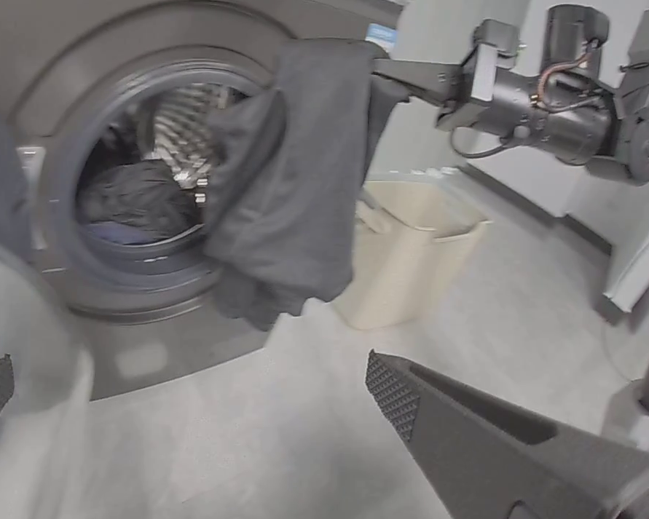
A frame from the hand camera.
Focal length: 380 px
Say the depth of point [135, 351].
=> Roughly 584 mm
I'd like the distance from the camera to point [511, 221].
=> Roughly 2366 mm
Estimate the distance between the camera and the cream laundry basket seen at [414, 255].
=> Roughly 968 mm
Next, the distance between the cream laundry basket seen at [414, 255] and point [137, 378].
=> Roughly 681 mm
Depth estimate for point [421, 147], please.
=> Roughly 2159 mm
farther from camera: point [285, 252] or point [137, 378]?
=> Point [137, 378]
